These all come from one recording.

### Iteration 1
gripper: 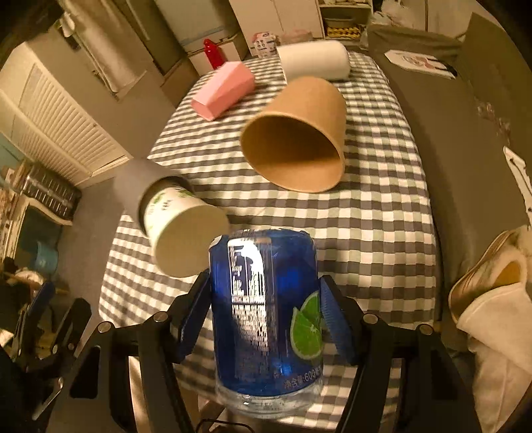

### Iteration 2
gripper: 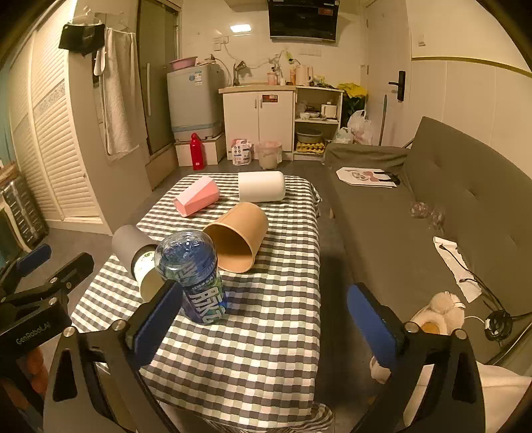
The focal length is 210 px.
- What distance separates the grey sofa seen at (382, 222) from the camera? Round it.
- 74 cm.
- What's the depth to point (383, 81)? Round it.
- 131 cm.
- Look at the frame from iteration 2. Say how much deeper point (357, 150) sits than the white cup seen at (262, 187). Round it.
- 66 cm.
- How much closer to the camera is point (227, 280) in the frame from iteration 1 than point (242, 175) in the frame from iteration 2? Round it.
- 34 cm.
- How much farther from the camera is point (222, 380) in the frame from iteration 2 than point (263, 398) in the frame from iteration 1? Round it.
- 10 cm.
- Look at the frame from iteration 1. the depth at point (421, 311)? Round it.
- 12 cm.
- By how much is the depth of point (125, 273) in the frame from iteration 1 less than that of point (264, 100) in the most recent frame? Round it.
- 153 cm.
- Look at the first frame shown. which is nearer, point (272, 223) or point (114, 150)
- Point (272, 223).
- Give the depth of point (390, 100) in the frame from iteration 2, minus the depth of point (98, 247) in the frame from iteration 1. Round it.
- 22 cm.
